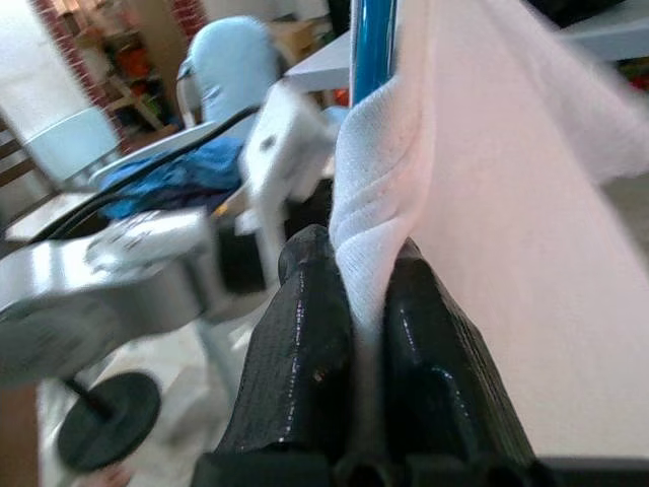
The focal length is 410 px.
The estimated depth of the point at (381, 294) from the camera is 66 mm.
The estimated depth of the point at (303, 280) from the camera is 67 mm.
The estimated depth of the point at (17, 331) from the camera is 202 mm.
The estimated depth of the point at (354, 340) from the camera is 63 mm.
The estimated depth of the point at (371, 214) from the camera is 68 mm.
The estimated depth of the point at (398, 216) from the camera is 69 mm.
